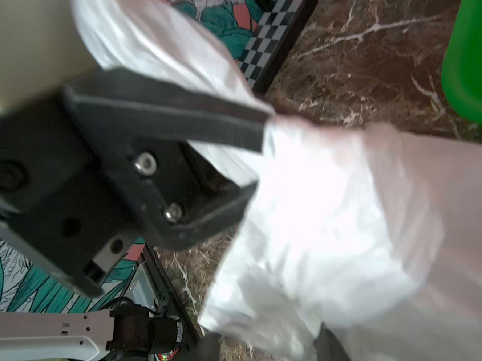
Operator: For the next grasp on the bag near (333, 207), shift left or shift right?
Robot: right
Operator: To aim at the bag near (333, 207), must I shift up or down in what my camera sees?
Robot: up
